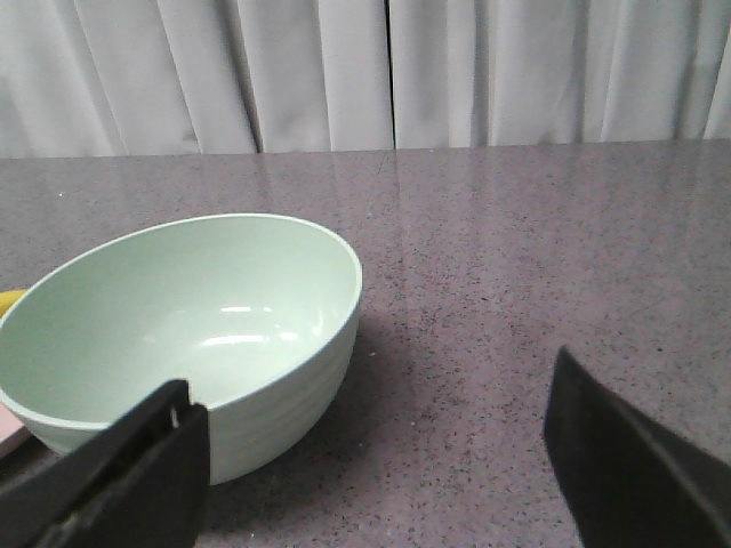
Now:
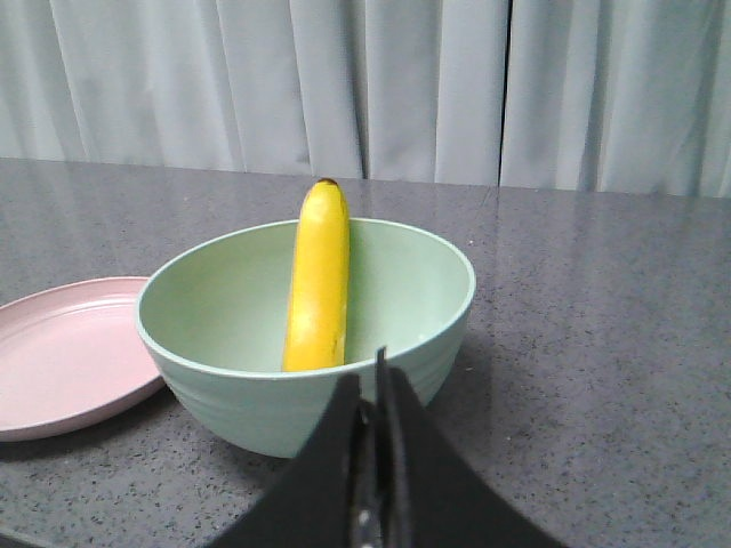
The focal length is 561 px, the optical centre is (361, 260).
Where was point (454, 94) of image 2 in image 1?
[338, 57]
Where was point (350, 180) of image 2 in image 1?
[242, 156]
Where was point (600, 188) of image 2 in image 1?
[491, 143]
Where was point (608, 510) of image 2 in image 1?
[508, 484]
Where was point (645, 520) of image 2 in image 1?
[543, 489]
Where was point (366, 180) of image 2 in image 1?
[259, 155]
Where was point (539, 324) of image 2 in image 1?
[439, 296]
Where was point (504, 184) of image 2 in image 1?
[400, 146]
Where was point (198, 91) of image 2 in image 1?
[59, 71]
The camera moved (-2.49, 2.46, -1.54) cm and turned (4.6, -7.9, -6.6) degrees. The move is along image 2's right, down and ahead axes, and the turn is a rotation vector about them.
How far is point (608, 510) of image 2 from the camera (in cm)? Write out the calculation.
Same point in image 1: (508, 484)
Lens distortion: small
With the camera's turn undone = (508, 484) rotated by (-4.6, 7.9, 6.6) degrees = (569, 571)
Shift in y = 571 - 510 = 61 px
Pixels from centre = 571 - 260 = 311 px
Depth = (focal length * move down - pixels from centre * move ahead) / shift = (561 * 2.46 - 311 * (-1.54)) / 61 = (1380.06 - (-478.94)) / 61 = 1859 / 61 = 30.5 cm
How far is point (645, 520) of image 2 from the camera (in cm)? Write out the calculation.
Same point in image 1: (543, 489)
Lens distortion: small
With the camera's turn undone = (543, 489) rotated by (-4.6, 7.9, 6.6) degrees = (609, 584)
Shift in y = 584 - 520 = 64 px
Pixels from centre = 584 - 260 = 324 px
Depth = (focal length * move down - pixels from centre * move ahead) / shift = (561 * 2.46 - 324 * (-1.54)) / 64 = (1380.06 - (-498.96)) / 64 = 1879.02 / 64 = 29.4 cm
